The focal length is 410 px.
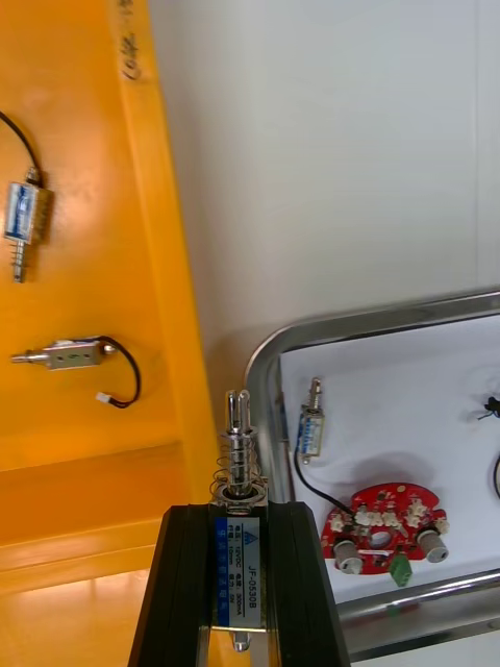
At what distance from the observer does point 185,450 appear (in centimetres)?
20.0

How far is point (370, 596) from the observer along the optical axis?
1.032 feet

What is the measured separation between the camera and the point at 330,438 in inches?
11.06

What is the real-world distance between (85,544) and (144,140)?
196mm

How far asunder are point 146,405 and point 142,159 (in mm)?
153

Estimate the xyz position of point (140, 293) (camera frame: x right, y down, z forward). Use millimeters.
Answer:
(-60, -18, 245)

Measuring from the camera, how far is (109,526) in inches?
8.11

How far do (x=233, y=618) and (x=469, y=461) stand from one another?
272mm

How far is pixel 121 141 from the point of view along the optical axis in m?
0.23

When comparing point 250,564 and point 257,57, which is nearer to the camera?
point 250,564

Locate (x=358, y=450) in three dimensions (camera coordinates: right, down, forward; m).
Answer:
(0.083, 0.089, 0.286)

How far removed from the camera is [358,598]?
314 mm

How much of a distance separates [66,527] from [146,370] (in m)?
0.10

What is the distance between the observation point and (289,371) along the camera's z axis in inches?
10.50

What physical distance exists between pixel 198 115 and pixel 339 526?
0.28 meters

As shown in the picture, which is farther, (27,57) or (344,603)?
(344,603)

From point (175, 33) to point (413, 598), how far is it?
0.42 meters

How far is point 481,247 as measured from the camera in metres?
0.27

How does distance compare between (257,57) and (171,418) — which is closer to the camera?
(257,57)

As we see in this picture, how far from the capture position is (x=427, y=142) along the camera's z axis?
0.809 feet

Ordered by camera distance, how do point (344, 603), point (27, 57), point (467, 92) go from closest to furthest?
point (27, 57) < point (467, 92) < point (344, 603)

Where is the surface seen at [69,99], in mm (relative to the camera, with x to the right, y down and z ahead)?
(-92, -121, 218)

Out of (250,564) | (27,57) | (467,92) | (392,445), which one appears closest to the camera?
(250,564)
